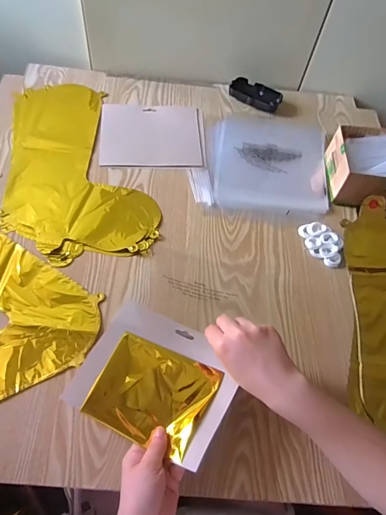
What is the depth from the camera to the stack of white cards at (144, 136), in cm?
68.5
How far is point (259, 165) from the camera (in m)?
0.667
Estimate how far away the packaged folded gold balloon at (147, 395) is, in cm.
45.6
